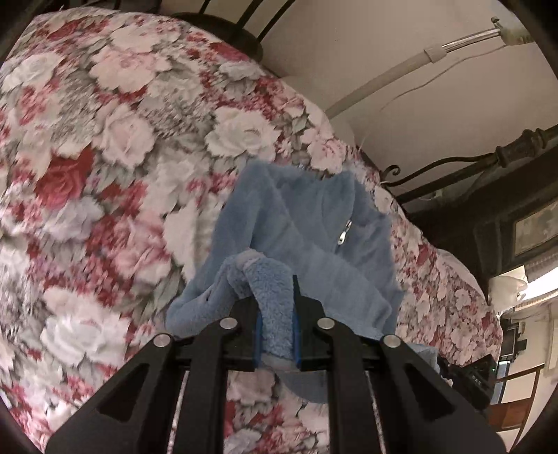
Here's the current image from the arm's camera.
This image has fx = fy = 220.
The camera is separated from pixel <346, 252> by 28.8 cm.
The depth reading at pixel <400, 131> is 62.3 cm.
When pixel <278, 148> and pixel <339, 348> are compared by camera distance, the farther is pixel <278, 148>.
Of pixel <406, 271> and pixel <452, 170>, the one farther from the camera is pixel <452, 170>.
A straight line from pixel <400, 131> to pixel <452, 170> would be 37.6 cm long.
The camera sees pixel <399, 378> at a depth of 4.6 cm.
